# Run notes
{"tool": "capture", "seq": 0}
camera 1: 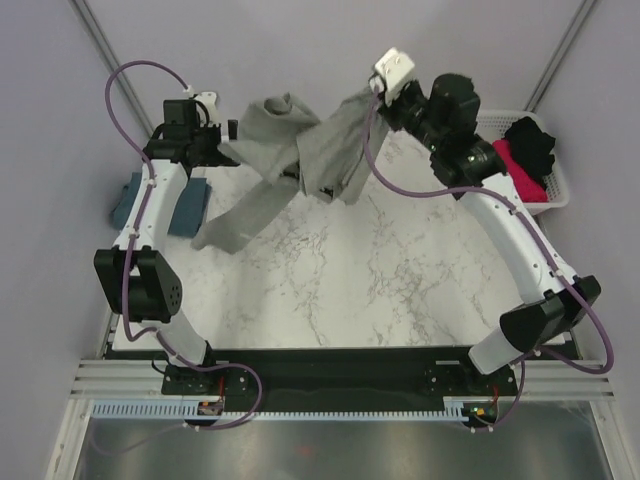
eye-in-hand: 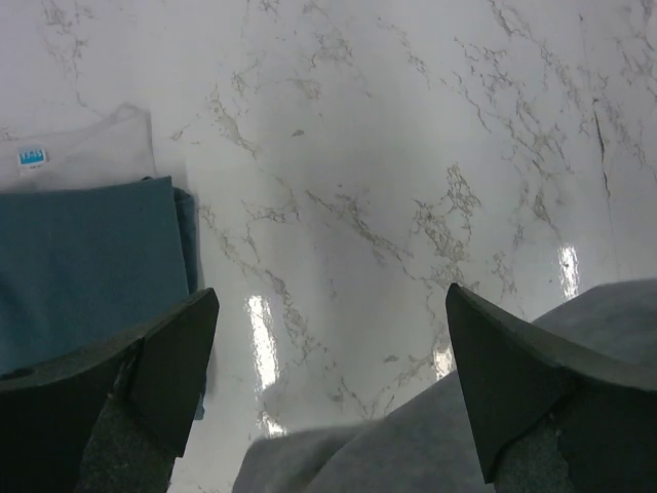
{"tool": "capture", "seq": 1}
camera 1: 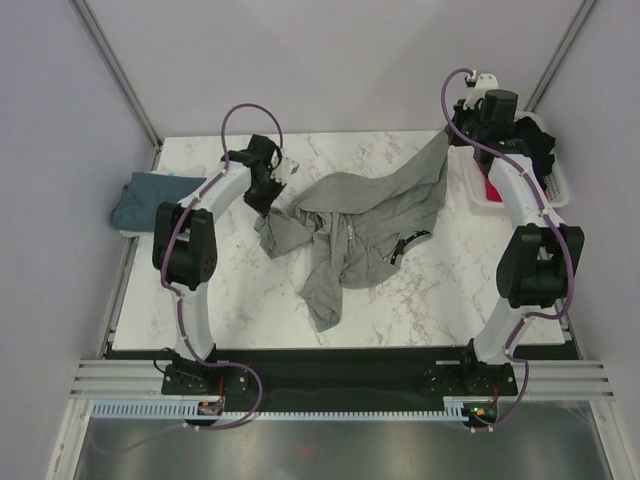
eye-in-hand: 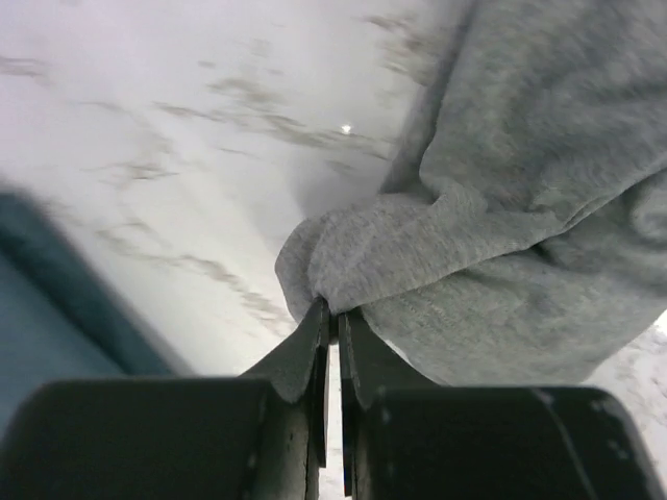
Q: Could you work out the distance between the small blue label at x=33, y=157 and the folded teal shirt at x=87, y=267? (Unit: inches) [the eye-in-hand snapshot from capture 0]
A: approximately 5.1 inches
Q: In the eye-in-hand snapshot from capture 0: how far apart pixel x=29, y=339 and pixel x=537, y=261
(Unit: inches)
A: approximately 17.4 inches
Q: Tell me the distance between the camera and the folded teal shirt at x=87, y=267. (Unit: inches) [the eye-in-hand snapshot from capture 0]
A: approximately 12.2 inches
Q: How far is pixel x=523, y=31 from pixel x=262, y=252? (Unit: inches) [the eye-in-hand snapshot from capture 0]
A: approximately 13.1 inches
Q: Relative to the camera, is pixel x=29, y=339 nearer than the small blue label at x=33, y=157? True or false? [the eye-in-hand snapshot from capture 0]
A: true
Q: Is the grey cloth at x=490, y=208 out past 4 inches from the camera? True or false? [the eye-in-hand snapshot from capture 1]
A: true
